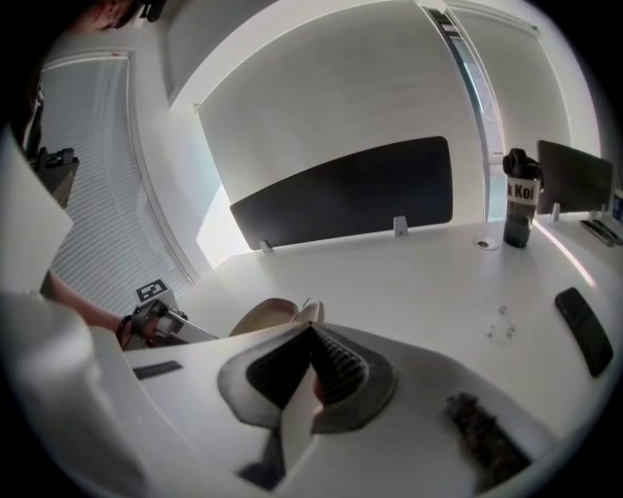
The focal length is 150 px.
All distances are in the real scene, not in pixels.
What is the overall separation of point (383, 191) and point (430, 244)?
0.614ft

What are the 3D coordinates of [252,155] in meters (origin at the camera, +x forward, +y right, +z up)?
(0.609, -0.302, 0.461)

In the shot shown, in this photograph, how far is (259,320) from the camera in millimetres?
246

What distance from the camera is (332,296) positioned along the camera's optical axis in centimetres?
28.8

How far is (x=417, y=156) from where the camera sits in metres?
0.28

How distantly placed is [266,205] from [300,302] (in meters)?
0.38

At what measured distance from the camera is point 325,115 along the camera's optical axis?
17.48 inches

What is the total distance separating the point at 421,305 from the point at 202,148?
118.7cm

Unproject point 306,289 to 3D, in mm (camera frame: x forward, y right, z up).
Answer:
(335, -20, -93)

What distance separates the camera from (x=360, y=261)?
1.187ft

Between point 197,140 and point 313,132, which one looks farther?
point 197,140

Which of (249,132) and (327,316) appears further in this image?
(249,132)

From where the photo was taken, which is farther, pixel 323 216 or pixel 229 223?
pixel 229 223

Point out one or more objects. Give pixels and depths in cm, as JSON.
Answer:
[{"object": "case", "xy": [272, 314], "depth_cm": 26.1}]

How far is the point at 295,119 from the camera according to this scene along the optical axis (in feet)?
1.57

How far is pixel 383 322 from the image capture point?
0.655 ft

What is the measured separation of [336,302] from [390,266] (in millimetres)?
145

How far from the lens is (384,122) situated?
39.6 centimetres
